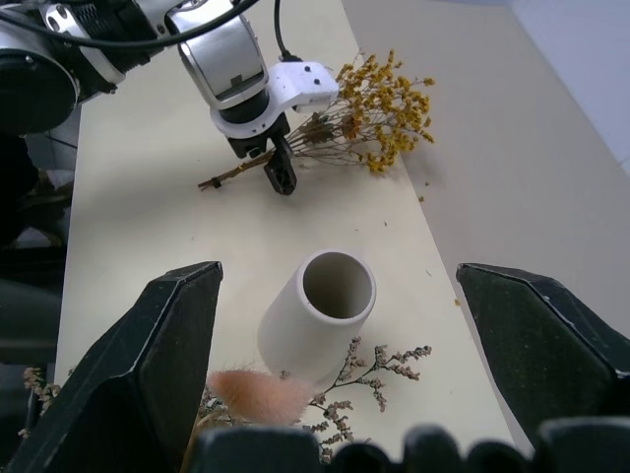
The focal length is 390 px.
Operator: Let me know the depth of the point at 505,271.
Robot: Roughly 8.6 cm from the viewpoint.
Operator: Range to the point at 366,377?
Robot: 37.7 cm.
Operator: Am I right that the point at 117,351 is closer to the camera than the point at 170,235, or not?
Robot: Yes
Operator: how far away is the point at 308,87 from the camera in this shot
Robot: 36.1 cm from the camera.
